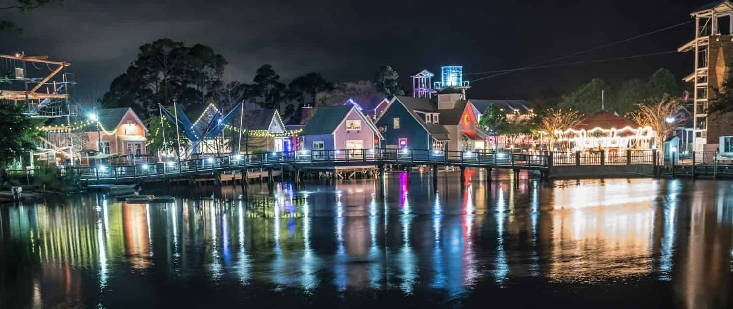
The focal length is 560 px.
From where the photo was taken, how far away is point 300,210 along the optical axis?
27.8 metres

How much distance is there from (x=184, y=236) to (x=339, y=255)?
7.04 meters

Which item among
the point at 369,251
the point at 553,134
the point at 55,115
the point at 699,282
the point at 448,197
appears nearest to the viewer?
the point at 699,282

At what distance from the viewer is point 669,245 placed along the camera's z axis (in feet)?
58.5

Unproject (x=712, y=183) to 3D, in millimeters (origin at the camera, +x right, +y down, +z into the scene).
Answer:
(22435, 1894, 36241)

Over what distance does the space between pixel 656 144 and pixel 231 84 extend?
4599 cm

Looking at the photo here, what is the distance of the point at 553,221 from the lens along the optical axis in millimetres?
22780

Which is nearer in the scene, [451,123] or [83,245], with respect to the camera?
[83,245]

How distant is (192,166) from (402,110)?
24.6 m

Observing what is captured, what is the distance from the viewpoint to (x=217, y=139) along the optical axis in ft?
168

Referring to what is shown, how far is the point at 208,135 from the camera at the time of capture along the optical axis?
48.9m

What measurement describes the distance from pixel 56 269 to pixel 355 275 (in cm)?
871

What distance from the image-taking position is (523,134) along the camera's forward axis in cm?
6373

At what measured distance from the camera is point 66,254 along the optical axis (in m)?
18.5

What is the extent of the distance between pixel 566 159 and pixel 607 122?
5.69m

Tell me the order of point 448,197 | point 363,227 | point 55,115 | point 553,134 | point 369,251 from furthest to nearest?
1. point 553,134
2. point 55,115
3. point 448,197
4. point 363,227
5. point 369,251

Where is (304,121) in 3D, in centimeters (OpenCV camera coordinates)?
(-814, -434, 7478)

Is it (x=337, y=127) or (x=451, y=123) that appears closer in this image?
(x=337, y=127)

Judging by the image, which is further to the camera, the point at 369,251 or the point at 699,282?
the point at 369,251

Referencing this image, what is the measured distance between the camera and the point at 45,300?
13479 millimetres

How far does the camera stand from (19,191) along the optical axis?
32711mm

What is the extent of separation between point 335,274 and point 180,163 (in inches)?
1110

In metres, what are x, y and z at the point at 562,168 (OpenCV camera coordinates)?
(14.71, 1.02, 42.08)
